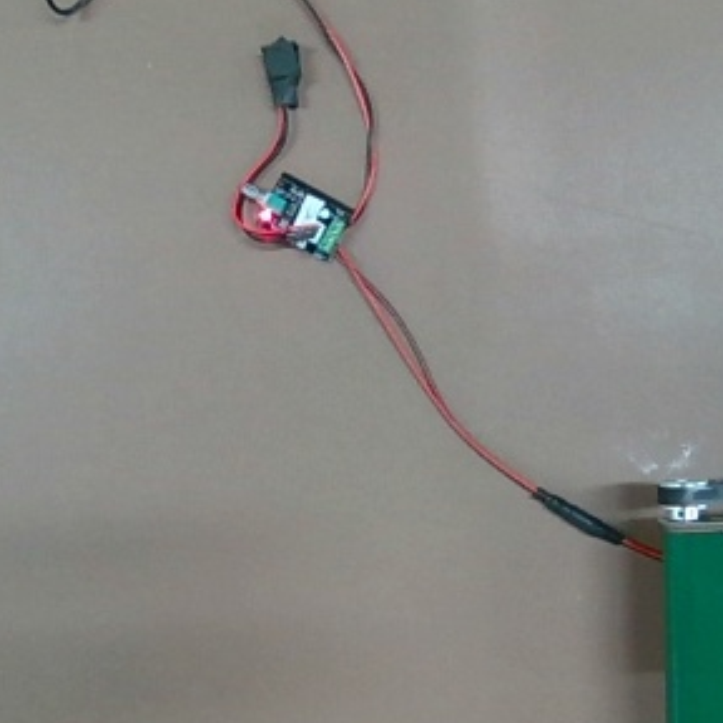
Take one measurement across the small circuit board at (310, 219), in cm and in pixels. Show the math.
Physical span ≈ 5.0 cm
Edges: (267, 196), (342, 237)
Span in the image = √((342 − 267)² + (237 − 196)²) = 85 px
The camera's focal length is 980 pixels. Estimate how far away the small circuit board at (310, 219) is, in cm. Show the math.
Depth = focal length × physical span ÷ span in the image = 980 × 5.0 ÷ 85 = 57.6 cm
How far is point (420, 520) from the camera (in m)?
0.600
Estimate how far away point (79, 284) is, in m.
0.597
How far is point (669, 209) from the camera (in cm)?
57.6
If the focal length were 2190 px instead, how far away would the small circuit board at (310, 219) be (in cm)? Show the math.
Depth = focal length × physical span ÷ span in the image = 2190 × 5.0 ÷ 85 = 128.8 cm
